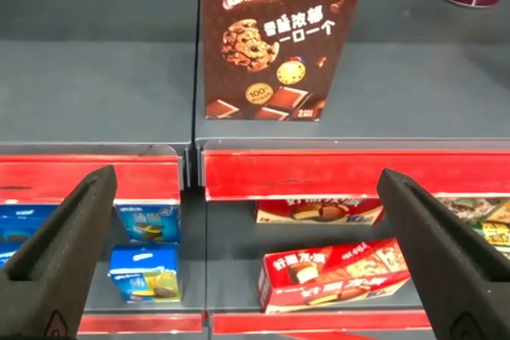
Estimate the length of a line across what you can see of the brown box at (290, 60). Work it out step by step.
Physical size ≈ 9.0 cm
Edge pixels: (205, 60), (338, 60)
Apparent size = 338 - 205 = 133 px
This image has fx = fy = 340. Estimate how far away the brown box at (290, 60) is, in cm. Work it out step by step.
Depth = focal length · physical size / apparent size = 340 · 9.0 / 133 = 23.0 cm
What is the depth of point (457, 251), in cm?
8.7
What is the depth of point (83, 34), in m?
0.348
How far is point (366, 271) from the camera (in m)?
0.511
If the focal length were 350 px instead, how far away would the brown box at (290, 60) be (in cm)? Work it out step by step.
Depth = focal length · physical size / apparent size = 350 · 9.0 / 133 = 23.7 cm
